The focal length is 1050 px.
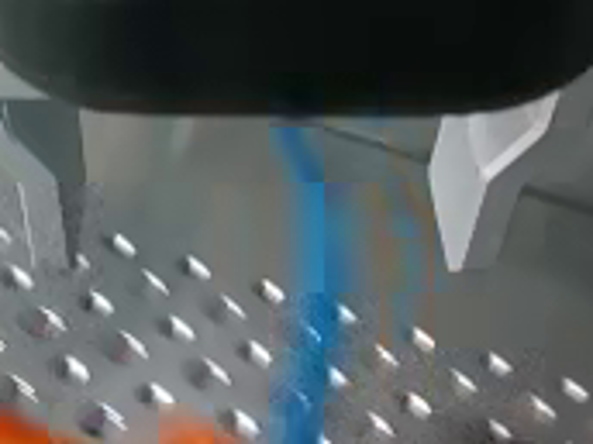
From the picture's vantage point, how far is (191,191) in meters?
0.279

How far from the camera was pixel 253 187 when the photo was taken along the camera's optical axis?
0.942 ft

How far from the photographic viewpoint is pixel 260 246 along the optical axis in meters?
0.274

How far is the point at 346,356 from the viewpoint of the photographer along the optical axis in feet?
0.849

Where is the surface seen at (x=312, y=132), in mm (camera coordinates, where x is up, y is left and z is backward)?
(26, -5, -309)

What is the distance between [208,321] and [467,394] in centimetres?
6.5

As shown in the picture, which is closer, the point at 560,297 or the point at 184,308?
the point at 184,308

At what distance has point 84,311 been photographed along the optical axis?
0.243 meters

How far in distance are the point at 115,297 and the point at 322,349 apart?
5.2 centimetres

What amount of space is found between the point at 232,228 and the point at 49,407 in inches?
2.88

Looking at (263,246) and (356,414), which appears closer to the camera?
(356,414)

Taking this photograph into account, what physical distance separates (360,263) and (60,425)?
0.312ft

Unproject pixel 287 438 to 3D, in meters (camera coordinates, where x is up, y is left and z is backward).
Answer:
(-0.048, 0.002, -0.238)

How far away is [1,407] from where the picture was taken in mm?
219

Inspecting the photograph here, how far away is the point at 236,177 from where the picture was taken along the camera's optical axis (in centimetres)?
28.8

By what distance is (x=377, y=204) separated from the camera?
0.297 metres

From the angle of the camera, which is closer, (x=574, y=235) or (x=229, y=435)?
(x=229, y=435)

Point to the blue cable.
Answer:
(305, 311)
